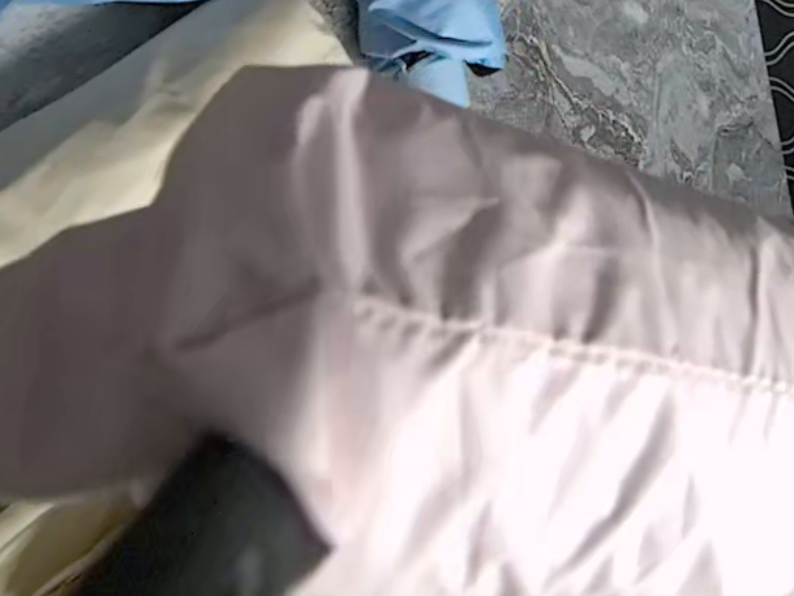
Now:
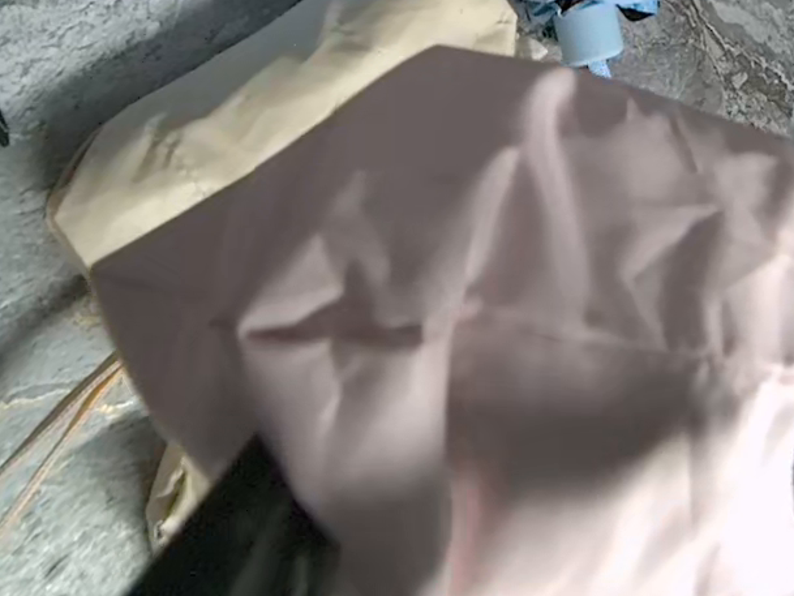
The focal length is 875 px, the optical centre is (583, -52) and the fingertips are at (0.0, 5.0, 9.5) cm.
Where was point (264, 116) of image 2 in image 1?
[71, 186]
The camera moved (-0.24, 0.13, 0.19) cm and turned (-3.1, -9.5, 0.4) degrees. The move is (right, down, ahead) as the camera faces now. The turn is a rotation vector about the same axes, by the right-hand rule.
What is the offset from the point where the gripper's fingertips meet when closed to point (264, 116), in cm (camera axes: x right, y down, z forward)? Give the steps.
In image 1: (71, 186)
Lens distortion: small
Without the rotation = (71, 186) rotated by (3.1, 9.5, -0.4) degrees = (256, 123)
Shift in x = 256 - 264 = -8 px, too small to triangulate
Estimated depth ≈ 26.8 cm
Right of the camera ≈ -9.8 cm
Down from the camera ≈ 4.8 cm
From the fingertips = (right, down, depth) - fingertips = (-9.8, 4.8, 26.8) - (0.0, 5.0, 9.5) = (-9.8, -0.2, 17.3) cm
If I closed now, would that point be between the fingertips? no
